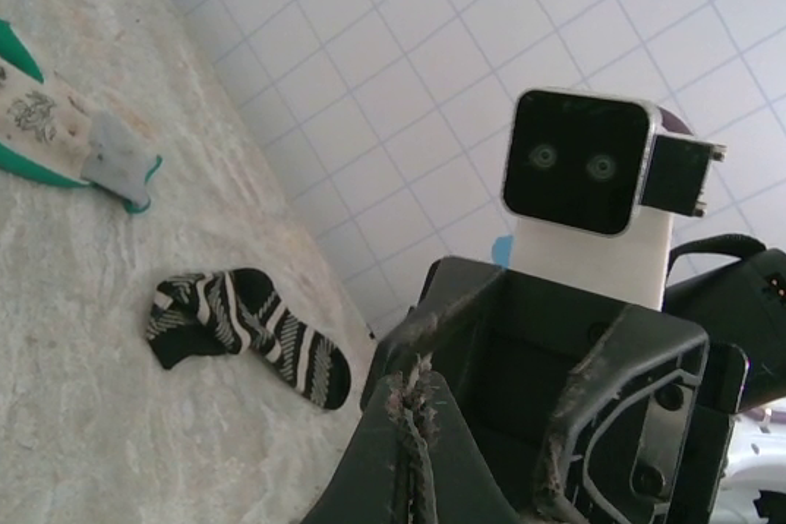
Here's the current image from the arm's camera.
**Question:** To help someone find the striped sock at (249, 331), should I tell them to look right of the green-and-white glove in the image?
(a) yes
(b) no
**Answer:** a

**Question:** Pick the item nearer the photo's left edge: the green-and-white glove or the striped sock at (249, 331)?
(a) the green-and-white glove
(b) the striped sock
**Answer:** a

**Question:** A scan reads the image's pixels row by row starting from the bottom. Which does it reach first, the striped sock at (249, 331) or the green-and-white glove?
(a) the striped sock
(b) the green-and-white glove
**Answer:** a

